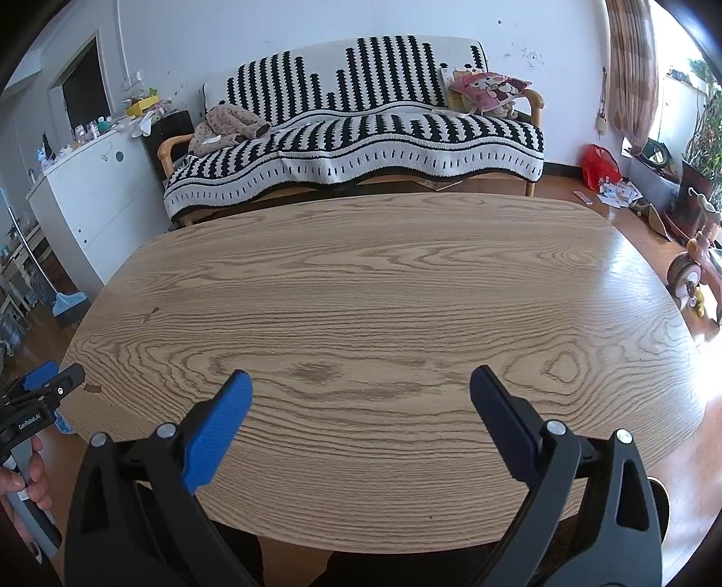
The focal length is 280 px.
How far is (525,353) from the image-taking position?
0.243 m

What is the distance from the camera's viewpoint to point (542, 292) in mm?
295

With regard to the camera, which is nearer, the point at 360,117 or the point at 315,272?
the point at 315,272

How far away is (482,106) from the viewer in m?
0.880

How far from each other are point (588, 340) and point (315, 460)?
0.313 metres

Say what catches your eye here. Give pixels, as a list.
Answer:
- tricycle [697, 262]

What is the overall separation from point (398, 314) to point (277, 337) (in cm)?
13.7

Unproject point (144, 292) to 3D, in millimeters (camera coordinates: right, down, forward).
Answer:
(-409, -7, 401)

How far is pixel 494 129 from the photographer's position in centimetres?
80.6

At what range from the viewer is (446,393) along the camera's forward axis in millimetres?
229

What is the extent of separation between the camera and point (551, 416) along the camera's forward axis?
19.2 cm

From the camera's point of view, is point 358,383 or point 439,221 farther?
point 439,221

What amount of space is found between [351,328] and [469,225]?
0.260 metres

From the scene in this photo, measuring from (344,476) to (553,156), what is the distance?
2.212 metres

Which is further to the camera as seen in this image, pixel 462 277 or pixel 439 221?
pixel 439 221

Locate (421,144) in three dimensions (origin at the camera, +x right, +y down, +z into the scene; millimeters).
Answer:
(204, -526, 844)

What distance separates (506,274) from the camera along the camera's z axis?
323 mm

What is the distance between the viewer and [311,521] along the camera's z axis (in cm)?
16.1
